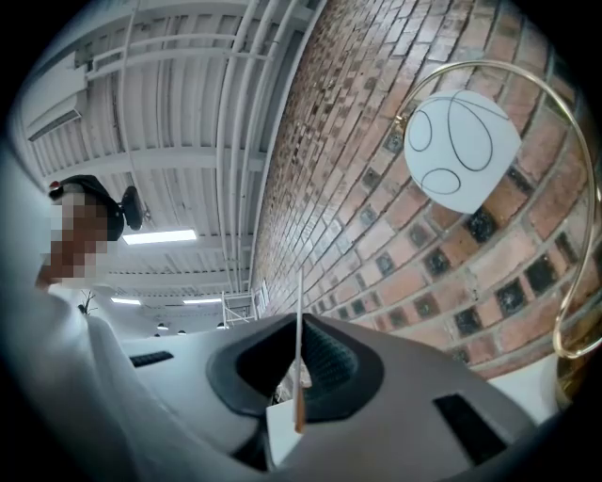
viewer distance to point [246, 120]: 104.7 cm
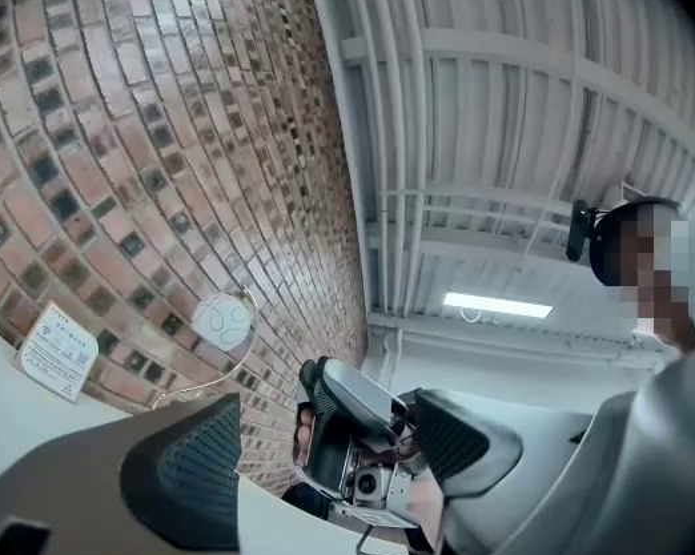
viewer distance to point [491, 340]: 248.7 cm
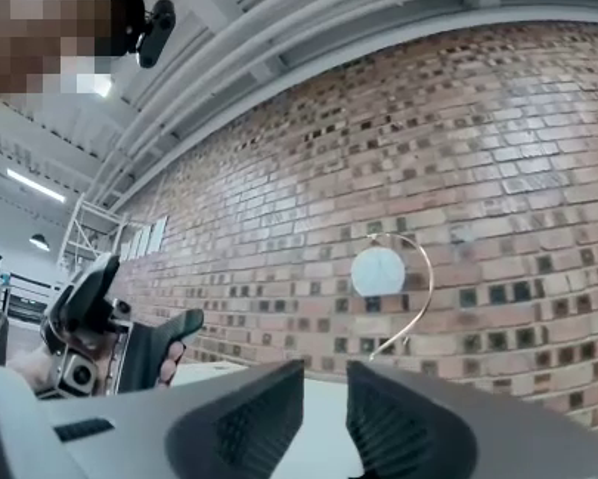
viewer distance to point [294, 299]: 76.9 cm
